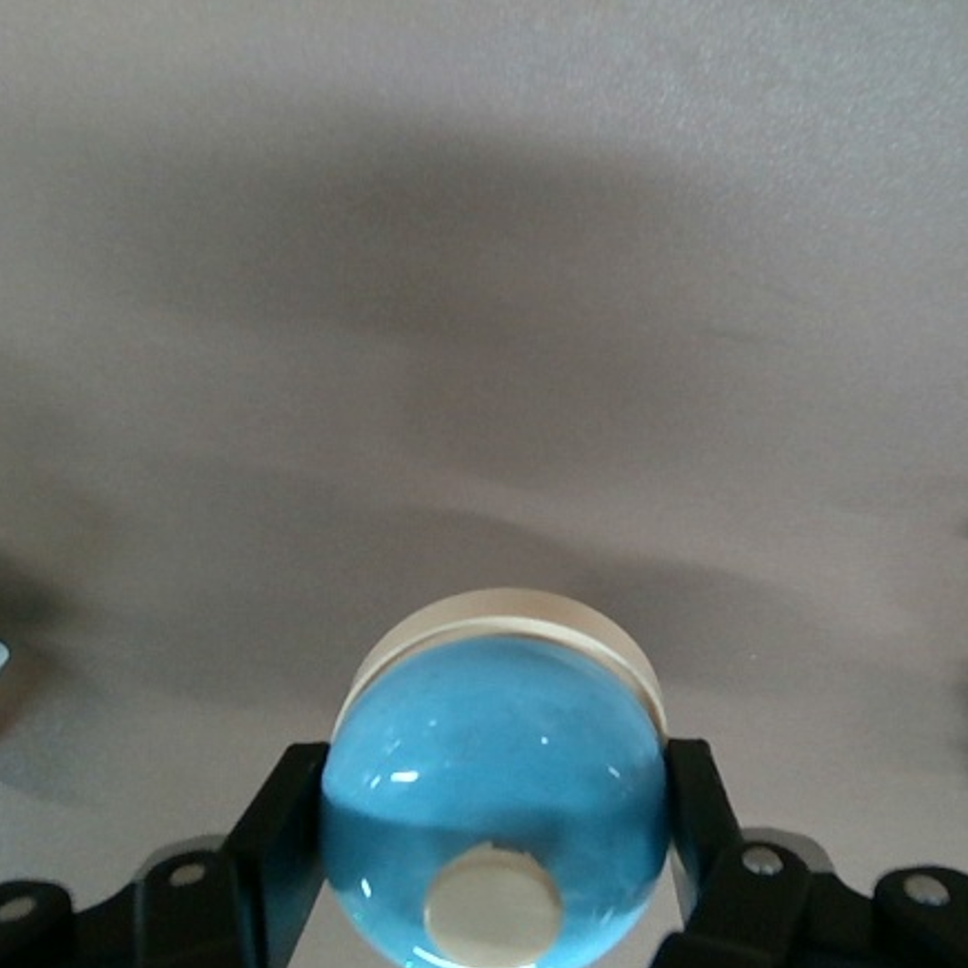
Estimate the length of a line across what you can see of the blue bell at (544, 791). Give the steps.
True size ≈ 5.4 cm
Edge pixels: (323, 791), (667, 791)
Size in pixels = 667 − 323 = 344 px
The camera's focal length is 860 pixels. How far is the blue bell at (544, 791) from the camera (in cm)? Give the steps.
Distance from the camera = focal length × true size ÷ size in pixels = 860 × 5.4 ÷ 344 = 13.5 cm
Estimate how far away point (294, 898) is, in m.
0.131
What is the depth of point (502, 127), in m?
0.163
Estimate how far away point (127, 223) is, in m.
0.172
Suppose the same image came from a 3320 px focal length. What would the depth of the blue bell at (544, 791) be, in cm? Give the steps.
Distance from the camera = focal length × true size ÷ size in pixels = 3320 × 5.4 ÷ 344 = 52.1 cm
